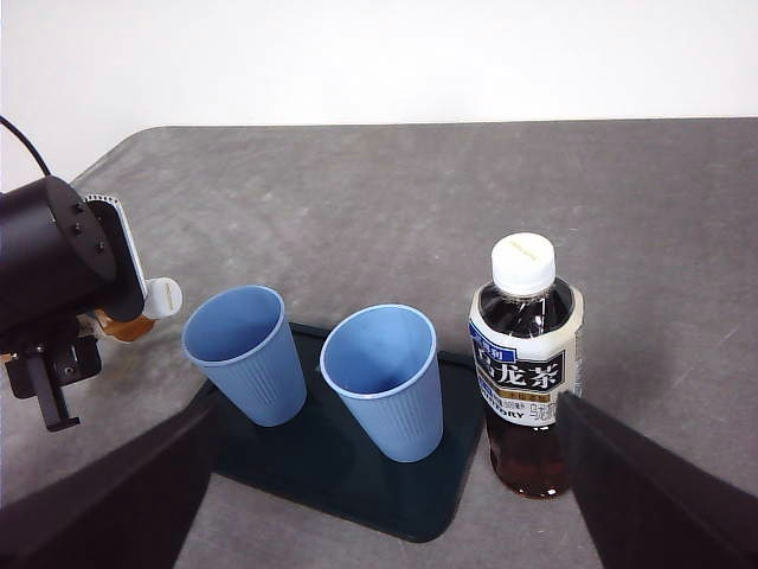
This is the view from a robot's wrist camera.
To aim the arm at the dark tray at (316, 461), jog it 5.8 cm left and 21.8 cm down.
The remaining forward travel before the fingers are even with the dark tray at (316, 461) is 24.5 cm.
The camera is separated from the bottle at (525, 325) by 26.9 cm.
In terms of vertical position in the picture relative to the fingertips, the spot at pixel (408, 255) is further up.
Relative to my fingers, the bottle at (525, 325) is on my right.
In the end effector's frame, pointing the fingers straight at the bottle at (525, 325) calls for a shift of 6.8 cm right and 4.5 cm down.
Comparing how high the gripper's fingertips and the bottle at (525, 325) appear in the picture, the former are lower.
